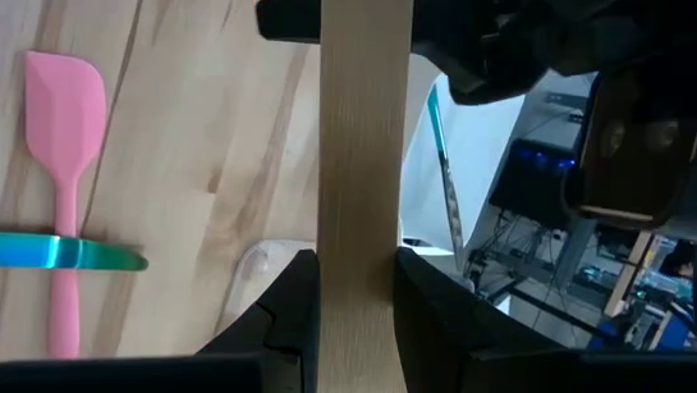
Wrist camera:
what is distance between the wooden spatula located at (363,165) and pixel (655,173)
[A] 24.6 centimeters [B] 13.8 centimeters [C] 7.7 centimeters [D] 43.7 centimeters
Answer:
[C] 7.7 centimeters
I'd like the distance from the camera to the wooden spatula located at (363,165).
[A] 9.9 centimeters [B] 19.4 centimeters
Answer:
[A] 9.9 centimeters
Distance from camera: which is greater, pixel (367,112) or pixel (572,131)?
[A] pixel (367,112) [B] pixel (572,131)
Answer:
[B] pixel (572,131)
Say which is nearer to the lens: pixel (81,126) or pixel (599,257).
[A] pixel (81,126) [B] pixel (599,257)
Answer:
[A] pixel (81,126)
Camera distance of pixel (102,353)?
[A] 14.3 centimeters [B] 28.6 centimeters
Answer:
[B] 28.6 centimeters
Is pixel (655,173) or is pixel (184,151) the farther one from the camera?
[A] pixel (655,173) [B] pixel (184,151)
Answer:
[B] pixel (184,151)
